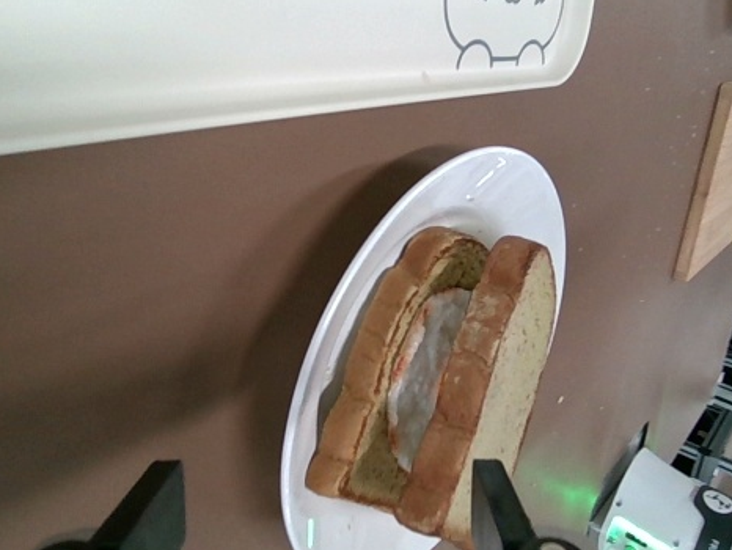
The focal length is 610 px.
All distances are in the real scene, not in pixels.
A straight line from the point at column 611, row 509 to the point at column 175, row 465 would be 769 mm long.
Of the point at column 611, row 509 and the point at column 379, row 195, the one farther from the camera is the point at column 611, row 509.
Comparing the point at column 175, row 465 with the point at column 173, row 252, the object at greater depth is the point at column 173, row 252.
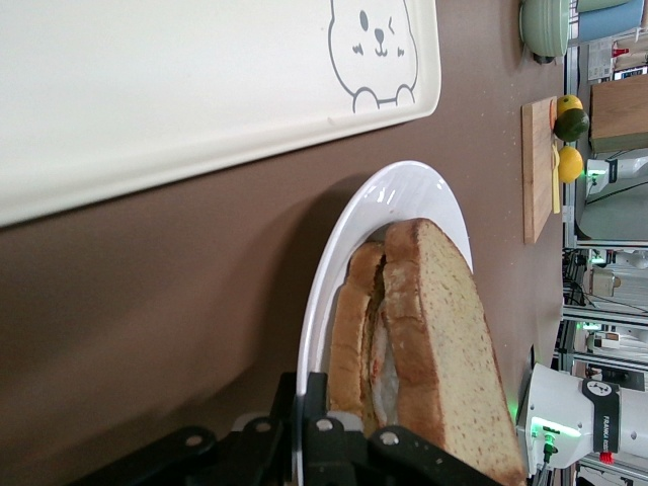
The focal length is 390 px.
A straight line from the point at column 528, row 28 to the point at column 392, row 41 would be 467 mm long.
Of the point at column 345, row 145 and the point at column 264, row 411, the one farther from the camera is the point at column 345, row 145.
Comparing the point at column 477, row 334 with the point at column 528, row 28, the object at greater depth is the point at column 528, row 28.
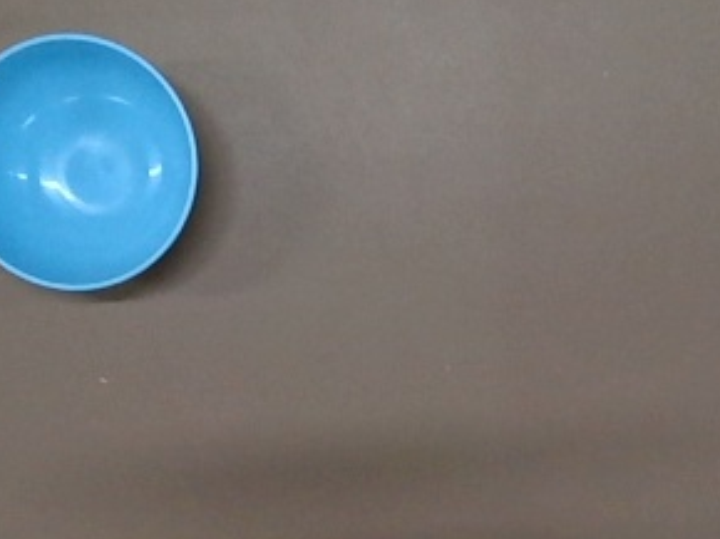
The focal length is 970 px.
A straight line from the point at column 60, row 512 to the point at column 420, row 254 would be 267 mm long.
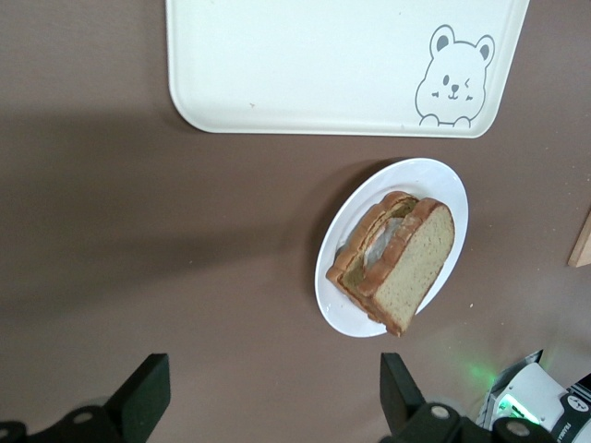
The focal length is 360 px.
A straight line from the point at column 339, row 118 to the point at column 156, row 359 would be 265 mm long.
